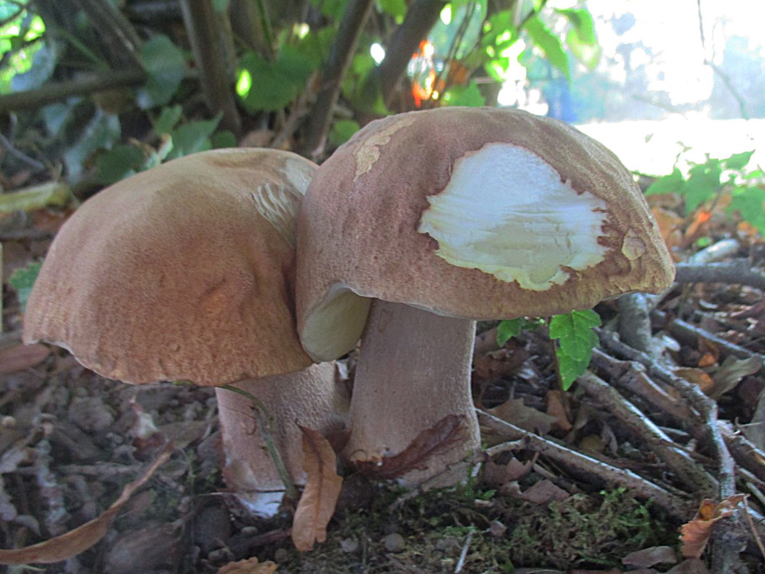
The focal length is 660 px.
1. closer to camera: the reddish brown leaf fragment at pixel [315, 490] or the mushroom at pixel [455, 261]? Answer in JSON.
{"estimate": "mushroom"}
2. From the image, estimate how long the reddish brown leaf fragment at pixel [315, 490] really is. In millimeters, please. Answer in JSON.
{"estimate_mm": 45}
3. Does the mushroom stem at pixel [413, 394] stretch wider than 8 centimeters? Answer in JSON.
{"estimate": false}
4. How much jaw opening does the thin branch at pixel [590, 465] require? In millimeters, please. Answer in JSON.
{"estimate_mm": 6}
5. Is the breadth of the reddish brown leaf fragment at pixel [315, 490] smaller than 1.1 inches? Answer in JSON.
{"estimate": true}
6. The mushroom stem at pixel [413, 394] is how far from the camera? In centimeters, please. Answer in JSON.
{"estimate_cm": 25.9}
